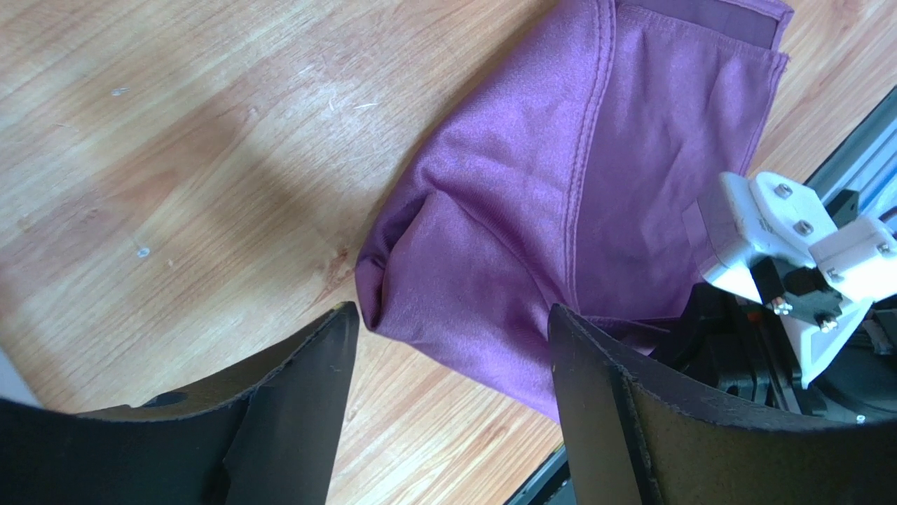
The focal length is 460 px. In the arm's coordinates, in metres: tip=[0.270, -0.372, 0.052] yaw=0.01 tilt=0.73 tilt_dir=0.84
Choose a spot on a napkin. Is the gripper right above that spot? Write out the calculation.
Napkin: at (632, 158)
Where the gripper would land: (408, 278)
Offset right in the image ≈ 0.130 m
Offset up in the image ≈ 0.036 m
Image right, in the arm's axes = (cos(yaw), sin(yaw)) = (cos(0.01), sin(0.01)) = (1.000, 0.010)
Image up, in the arm's axes = (-sin(yaw), cos(yaw)) = (-0.010, 1.000)
Move = offset right · image right + offset up · image up = 0.130 · (1.000, 0.010) + 0.036 · (-0.010, 1.000) = (0.130, 0.037) m
New position = tip + move = (0.270, -0.372) + (0.130, 0.037) = (0.400, -0.335) m
Distance to move = √(0.130² + 0.037²) = 0.135 m
Lined up (within 0.02 m)? 0.135 ≥ 0.02, so no
